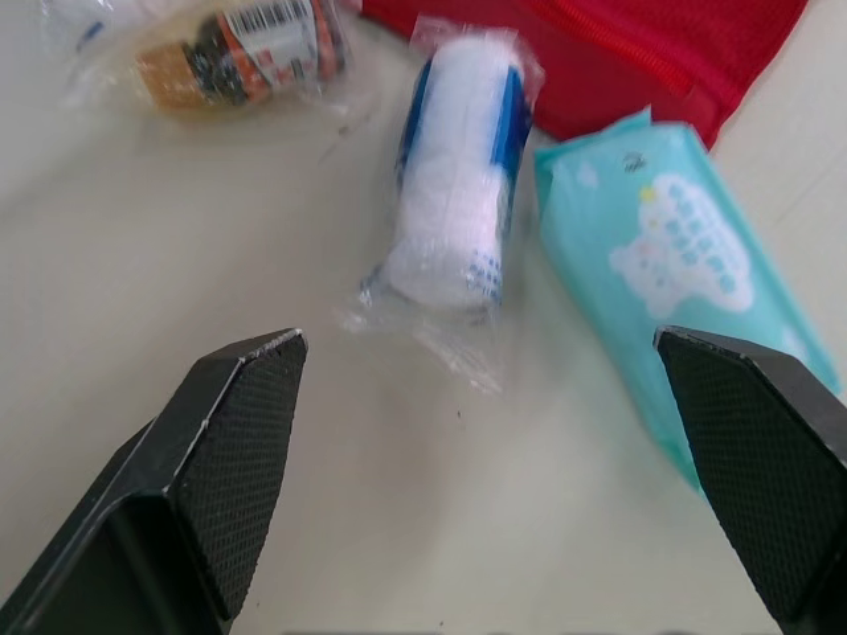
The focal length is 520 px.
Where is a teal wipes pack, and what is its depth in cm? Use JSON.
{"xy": [702, 265], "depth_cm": 13.5}
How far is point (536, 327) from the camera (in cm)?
14.9
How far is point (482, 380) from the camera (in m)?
0.142
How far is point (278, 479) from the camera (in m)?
0.086
